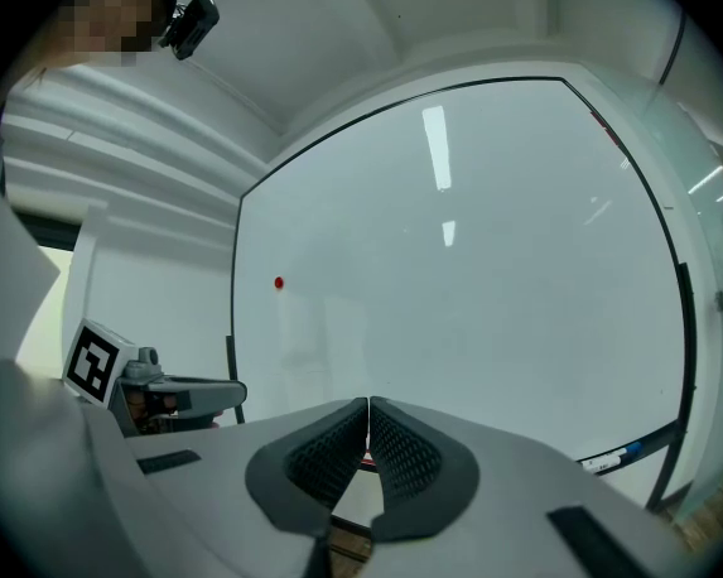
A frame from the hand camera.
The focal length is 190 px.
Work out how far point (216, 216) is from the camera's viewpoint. Roughly 112.4 cm from the viewpoint.
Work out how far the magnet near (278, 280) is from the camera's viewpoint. Roughly 49.8 cm from the viewpoint.
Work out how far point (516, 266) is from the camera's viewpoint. Roughly 25.4 cm from the viewpoint.
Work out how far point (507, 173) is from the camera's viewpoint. Roughly 27.5 cm from the viewpoint.
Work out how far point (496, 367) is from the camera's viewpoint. Roughly 24.5 cm from the viewpoint.
